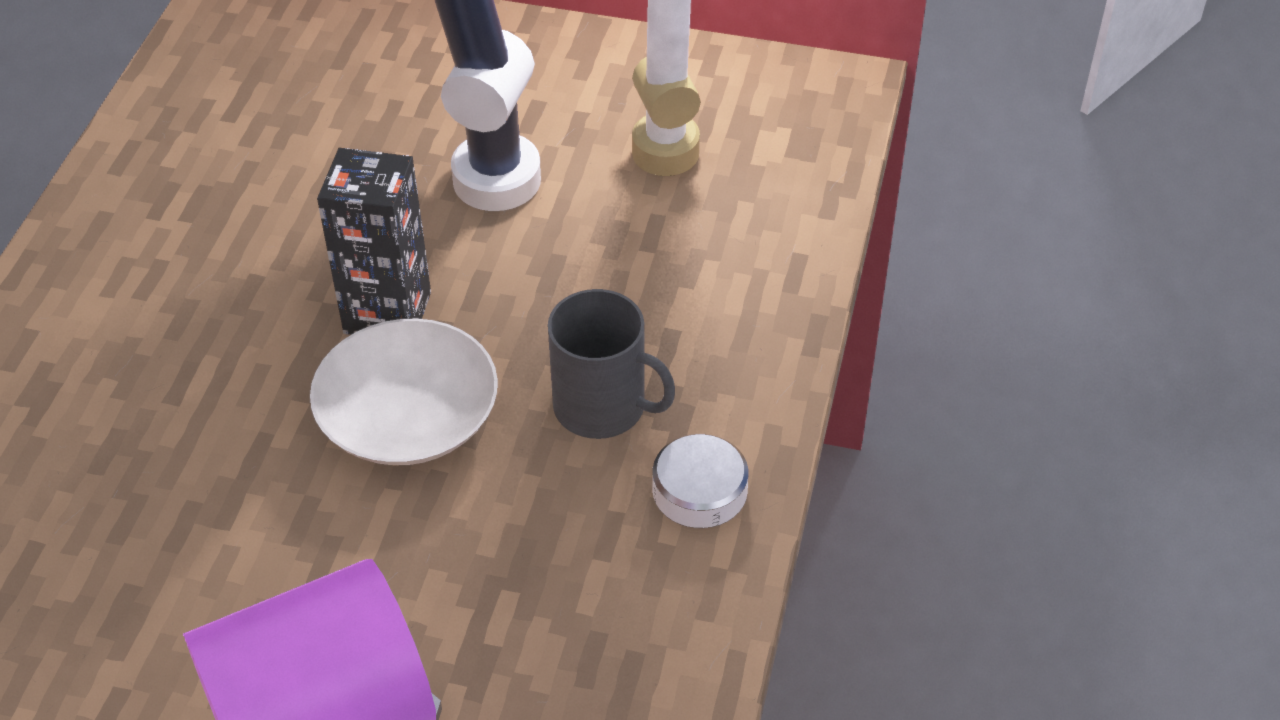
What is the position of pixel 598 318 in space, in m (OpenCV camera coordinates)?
(-0.038, -0.038, 1.639)

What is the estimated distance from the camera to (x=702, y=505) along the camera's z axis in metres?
1.548

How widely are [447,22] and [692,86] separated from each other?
26.5cm

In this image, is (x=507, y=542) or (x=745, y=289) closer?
(x=507, y=542)

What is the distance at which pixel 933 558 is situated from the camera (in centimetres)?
239.8

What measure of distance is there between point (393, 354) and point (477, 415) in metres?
0.114

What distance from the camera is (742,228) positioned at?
1819 mm

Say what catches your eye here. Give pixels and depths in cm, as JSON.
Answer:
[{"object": "mug", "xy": [605, 382], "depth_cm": 158.1}, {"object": "box", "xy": [374, 238], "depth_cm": 161.5}]

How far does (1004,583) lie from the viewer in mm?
2371

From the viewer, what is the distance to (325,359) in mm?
1649

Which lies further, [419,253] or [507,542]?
[419,253]

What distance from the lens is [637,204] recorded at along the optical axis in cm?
184.3

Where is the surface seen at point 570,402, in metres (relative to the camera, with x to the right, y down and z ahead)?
(-0.063, 0.038, 1.612)

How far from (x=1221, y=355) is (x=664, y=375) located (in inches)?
52.96

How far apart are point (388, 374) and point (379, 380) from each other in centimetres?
1.0

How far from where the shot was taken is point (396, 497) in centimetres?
159.7

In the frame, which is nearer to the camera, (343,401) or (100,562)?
(100,562)

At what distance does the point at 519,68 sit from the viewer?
5.729ft
